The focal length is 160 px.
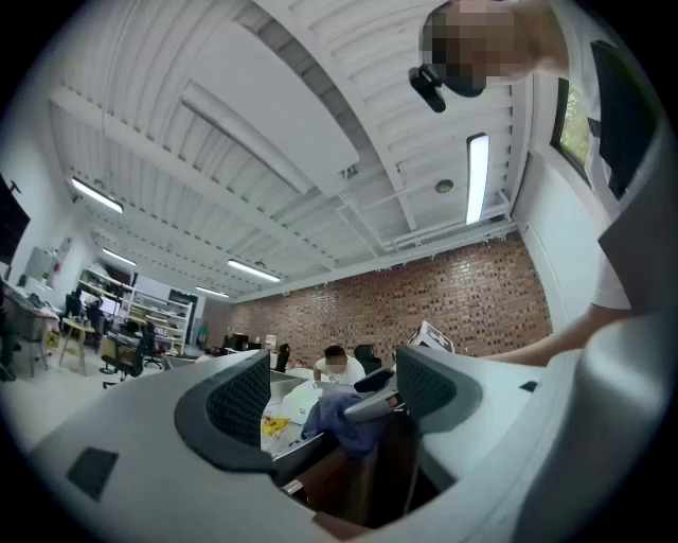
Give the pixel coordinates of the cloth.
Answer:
[337, 422]

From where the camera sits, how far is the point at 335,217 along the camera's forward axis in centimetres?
240.6

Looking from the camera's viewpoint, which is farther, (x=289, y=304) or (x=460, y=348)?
(x=289, y=304)

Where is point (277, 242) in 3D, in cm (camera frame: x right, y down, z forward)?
(-121.3, -54.9, 293.6)

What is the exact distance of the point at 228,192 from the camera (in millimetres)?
1711

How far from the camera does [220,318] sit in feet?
15.29

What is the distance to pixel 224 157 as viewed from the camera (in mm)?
1306

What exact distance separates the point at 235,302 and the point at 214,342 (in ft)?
5.64

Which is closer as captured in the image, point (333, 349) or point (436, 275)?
point (333, 349)

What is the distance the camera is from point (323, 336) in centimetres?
336.4

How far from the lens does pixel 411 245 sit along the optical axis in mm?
2902

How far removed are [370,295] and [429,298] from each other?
3.702 feet

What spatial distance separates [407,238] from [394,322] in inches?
59.90

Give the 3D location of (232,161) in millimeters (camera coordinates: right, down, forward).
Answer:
(-1200, -1220, 1382)

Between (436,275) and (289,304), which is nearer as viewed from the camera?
(436,275)

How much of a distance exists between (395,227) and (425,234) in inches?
20.86

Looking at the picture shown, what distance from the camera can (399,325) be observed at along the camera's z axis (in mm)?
2670

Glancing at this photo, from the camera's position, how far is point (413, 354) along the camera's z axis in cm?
7.1
